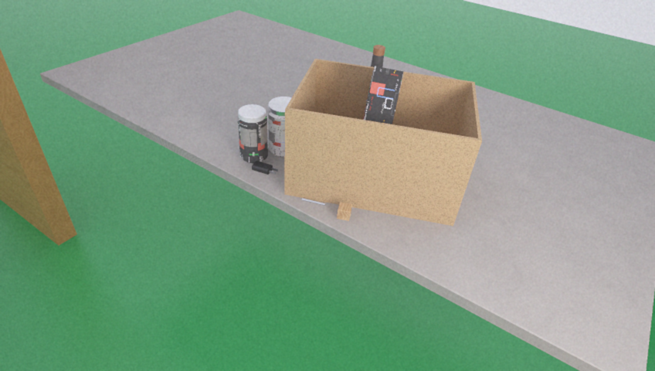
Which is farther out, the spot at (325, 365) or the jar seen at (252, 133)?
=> the spot at (325, 365)
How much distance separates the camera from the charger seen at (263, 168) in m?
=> roughly 1.046 m
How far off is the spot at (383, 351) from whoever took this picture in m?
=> roughly 1.529 m
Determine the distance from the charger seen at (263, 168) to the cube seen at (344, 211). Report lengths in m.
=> roughly 0.241 m
